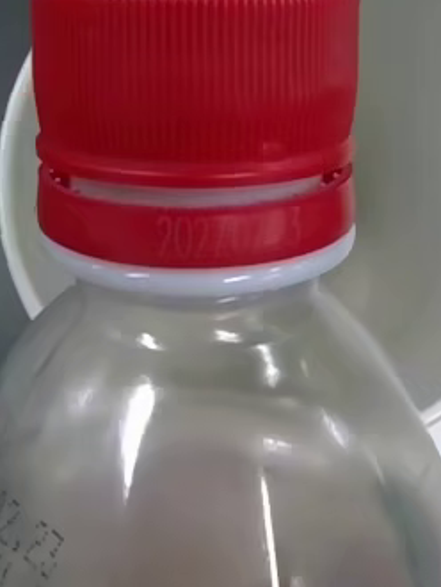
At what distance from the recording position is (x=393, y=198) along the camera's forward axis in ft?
1.365

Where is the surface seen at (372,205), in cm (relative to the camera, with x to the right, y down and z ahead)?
(9.6, -5.5, 44.9)

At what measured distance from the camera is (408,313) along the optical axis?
14.74 inches

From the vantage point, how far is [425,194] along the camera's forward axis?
1.229 ft

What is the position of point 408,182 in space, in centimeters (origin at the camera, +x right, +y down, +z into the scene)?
(10.3, -6.1, 39.0)

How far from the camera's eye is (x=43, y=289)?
0.845 ft

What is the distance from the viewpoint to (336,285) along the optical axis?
48.3 centimetres

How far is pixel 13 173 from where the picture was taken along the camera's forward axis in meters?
0.262

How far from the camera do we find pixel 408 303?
38.5 centimetres

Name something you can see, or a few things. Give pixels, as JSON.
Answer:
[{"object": "bottle", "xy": [198, 516]}]

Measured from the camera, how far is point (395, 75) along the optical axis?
34.1 cm
